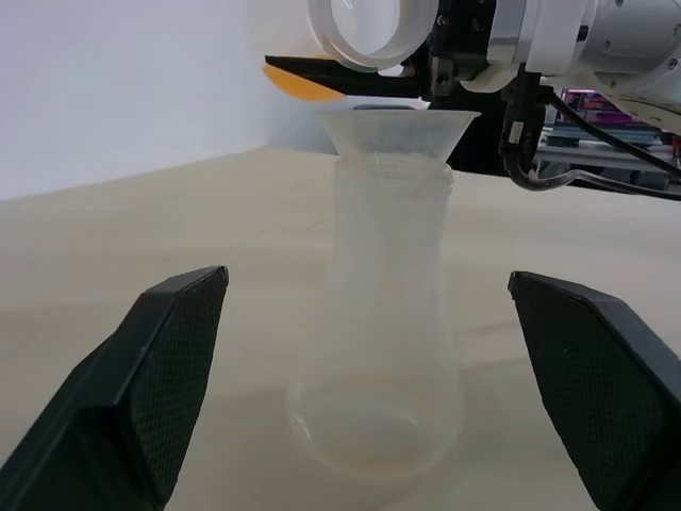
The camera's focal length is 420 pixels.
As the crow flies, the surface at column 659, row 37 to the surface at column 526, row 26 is 71 mm.
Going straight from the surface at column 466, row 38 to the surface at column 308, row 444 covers 199 mm.
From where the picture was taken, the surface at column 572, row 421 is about 75 mm away.
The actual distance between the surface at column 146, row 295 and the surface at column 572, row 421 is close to 80 mm.
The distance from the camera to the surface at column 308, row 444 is 192 mm.
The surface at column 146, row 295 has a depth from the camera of 75 mm.
